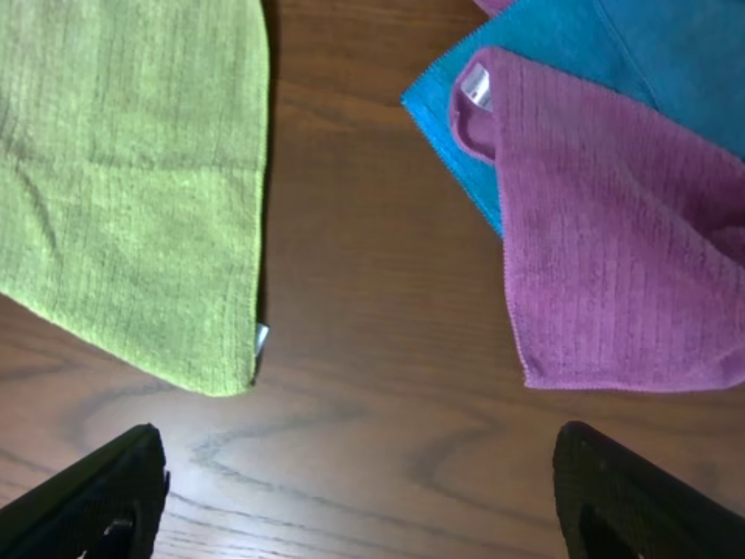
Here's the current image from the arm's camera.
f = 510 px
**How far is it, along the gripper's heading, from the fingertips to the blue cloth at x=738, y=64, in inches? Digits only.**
9.3

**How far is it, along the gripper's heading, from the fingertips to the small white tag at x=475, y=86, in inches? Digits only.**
10.2

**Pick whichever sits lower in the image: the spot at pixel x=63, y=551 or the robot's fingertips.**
the spot at pixel x=63, y=551

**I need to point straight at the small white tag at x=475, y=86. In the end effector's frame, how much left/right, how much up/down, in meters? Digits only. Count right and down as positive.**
[+0.074, -0.050]

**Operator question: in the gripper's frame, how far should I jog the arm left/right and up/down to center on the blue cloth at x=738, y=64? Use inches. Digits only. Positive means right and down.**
[+8.5, -2.5]

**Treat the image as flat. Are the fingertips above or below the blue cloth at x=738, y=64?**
below

